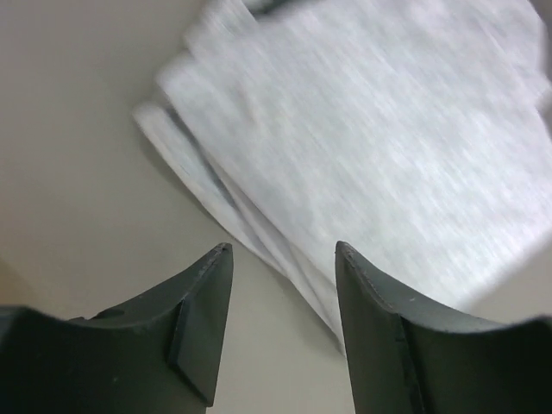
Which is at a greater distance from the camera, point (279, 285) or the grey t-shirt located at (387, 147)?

Point (279, 285).

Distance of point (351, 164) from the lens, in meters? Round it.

0.19 m.

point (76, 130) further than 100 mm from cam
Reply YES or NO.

YES.

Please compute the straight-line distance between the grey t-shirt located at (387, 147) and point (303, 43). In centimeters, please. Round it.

8 cm.

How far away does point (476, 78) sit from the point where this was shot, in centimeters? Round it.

21 cm.

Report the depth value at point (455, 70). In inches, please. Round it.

8 in.

